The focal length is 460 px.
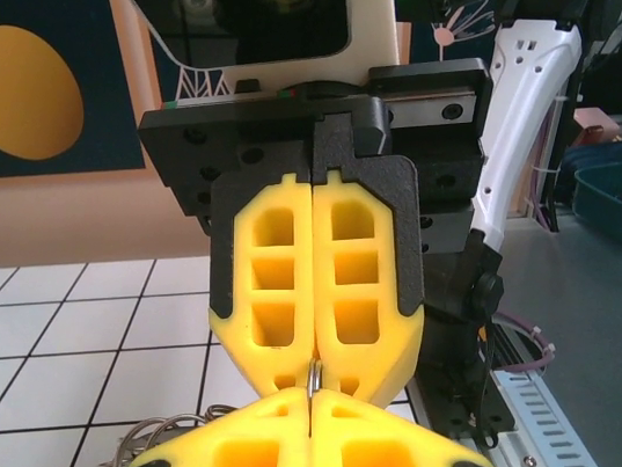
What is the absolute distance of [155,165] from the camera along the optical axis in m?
0.139

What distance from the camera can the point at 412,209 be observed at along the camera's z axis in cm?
11.0

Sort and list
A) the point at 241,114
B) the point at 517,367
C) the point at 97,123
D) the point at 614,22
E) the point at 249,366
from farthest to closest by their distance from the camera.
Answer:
the point at 97,123 → the point at 517,367 → the point at 614,22 → the point at 241,114 → the point at 249,366

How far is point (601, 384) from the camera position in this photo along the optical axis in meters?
0.439

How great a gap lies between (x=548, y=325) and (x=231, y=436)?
1.740ft

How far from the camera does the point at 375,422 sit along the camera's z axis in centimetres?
7.5

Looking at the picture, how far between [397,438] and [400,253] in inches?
1.83

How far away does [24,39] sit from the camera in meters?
0.597

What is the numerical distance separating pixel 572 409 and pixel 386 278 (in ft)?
1.339

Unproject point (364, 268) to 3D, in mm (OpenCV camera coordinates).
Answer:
(13, 8, 112)

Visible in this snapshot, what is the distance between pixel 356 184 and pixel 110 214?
68.1 cm

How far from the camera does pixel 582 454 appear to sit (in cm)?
37.4

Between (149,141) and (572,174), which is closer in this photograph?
(149,141)

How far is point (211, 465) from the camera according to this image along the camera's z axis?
67 mm

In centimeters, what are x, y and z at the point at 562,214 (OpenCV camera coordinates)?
(40.7, -3.0, 74.3)

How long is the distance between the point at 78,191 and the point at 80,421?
15.51 inches

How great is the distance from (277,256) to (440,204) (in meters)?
0.071

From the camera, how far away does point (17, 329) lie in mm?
534

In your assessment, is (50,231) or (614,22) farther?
(50,231)

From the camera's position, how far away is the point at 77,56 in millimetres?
611

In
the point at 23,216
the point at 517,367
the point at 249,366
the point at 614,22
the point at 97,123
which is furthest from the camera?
the point at 23,216

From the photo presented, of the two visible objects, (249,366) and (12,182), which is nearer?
(249,366)

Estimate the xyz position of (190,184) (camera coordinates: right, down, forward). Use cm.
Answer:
(-3.9, -1.6, 14.6)
